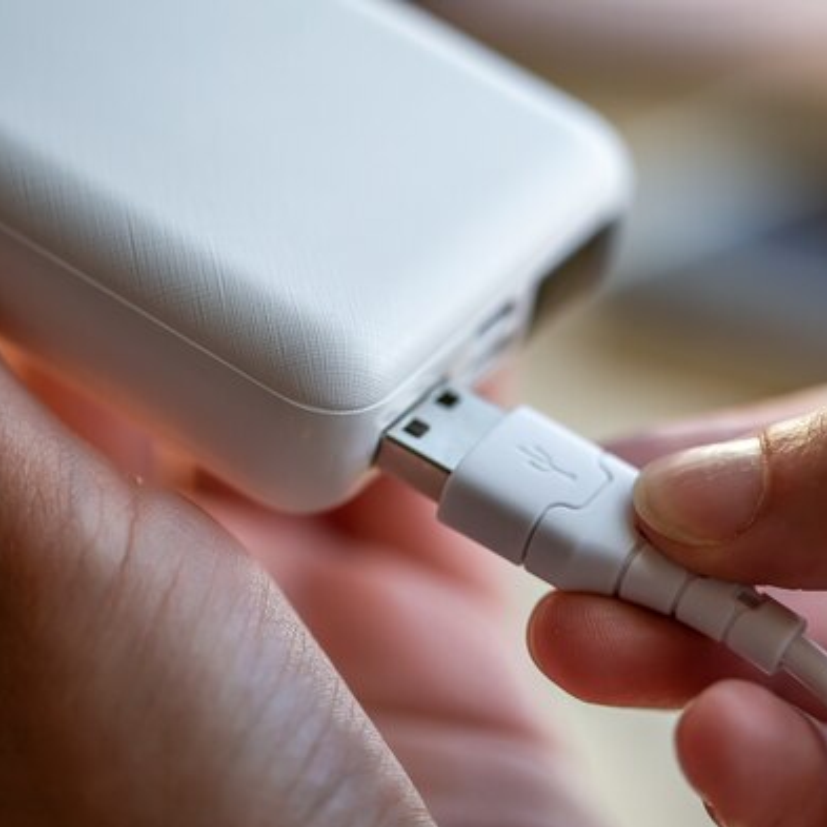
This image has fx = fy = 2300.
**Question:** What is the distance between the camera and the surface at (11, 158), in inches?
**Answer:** approx. 9.3in

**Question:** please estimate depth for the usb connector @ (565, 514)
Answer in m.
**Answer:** approx. 0.230m

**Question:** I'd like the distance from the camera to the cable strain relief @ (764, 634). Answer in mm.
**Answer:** approx. 226mm

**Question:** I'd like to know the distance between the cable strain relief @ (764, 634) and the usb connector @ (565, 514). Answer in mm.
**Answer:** approx. 23mm

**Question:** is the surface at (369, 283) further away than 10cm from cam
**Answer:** yes

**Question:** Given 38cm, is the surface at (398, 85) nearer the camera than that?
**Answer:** yes

